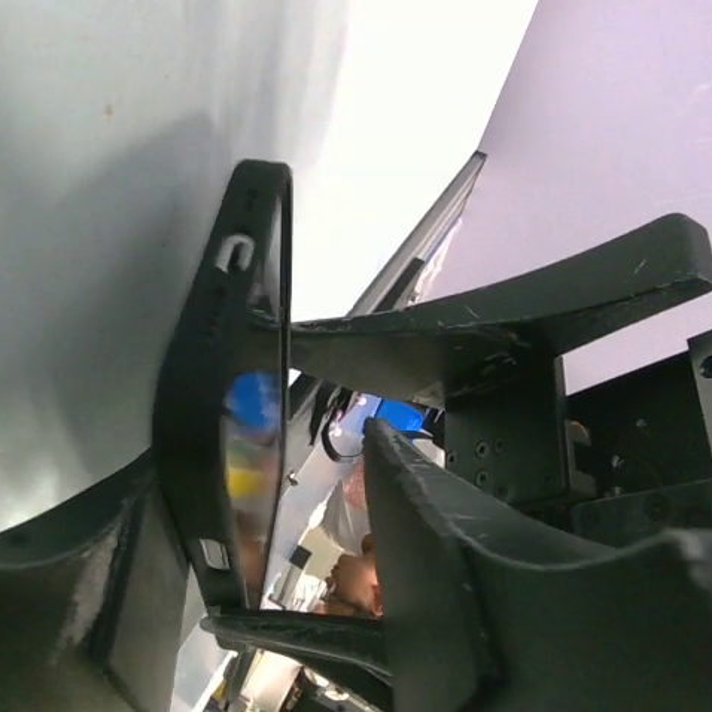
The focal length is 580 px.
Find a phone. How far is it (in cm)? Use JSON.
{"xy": [219, 413], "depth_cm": 9.5}
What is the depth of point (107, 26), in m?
0.092
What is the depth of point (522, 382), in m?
0.191
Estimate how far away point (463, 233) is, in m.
0.728
